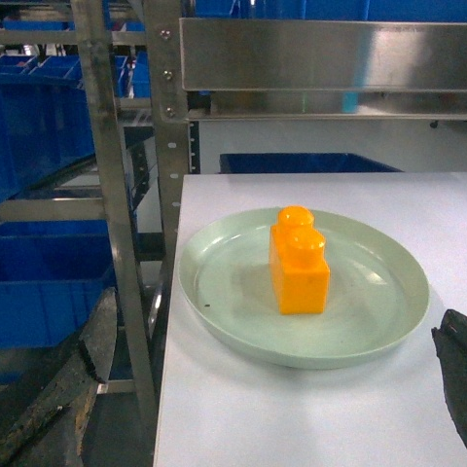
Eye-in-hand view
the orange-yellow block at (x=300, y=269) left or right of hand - Right
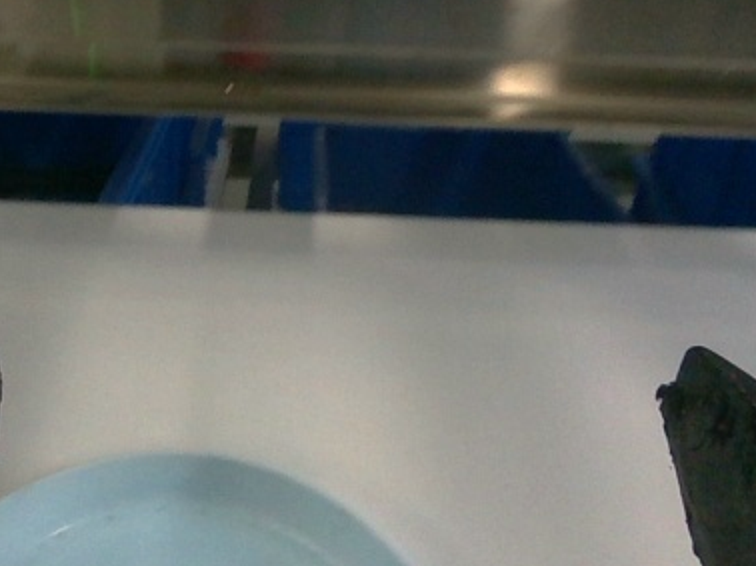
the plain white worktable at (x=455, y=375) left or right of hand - Right
